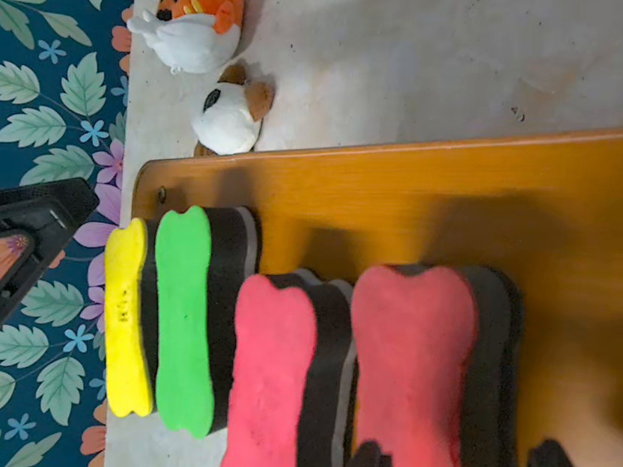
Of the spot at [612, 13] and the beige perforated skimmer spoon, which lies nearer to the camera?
This photo doesn't show any beige perforated skimmer spoon.
